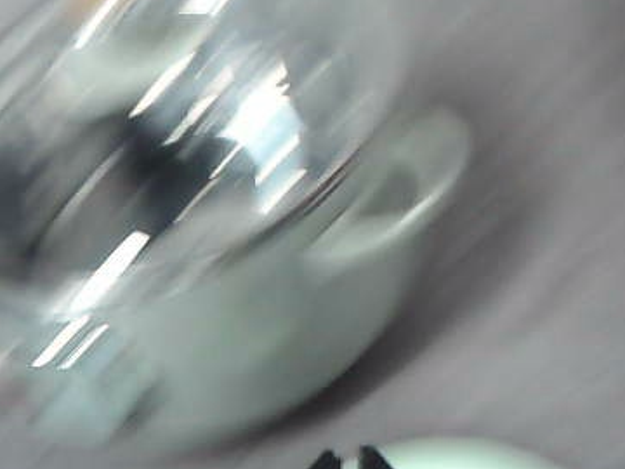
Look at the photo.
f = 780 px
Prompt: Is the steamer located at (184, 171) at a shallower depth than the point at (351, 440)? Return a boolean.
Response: false

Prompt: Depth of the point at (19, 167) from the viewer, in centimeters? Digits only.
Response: 45.9

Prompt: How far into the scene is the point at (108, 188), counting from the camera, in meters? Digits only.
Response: 0.501

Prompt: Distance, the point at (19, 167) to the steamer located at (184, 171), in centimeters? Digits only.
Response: 9.8

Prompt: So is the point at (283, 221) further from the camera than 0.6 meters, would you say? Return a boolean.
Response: false

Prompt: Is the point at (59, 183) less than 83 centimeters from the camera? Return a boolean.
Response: true

